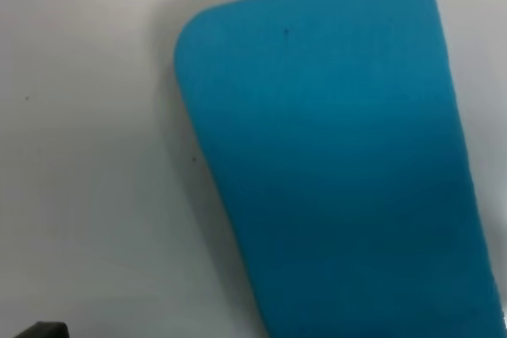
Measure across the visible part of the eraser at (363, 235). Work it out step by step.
Real size ≈ 5.3 cm
Opposite edges: (246, 264), (477, 208)
Apparent size = √((477 − 246)² + (264 − 208)²) = 238 px
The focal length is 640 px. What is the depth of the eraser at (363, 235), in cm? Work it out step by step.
Distance = focal length × real size ÷ apparent size = 640 × 5.3 ÷ 238 = 14.3 cm
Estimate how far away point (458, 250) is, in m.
0.146
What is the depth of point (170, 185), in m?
0.151
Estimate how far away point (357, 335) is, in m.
0.148
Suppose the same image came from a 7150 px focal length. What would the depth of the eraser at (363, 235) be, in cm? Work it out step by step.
Distance = focal length × real size ÷ apparent size = 7150 × 5.3 ÷ 238 = 159.2 cm
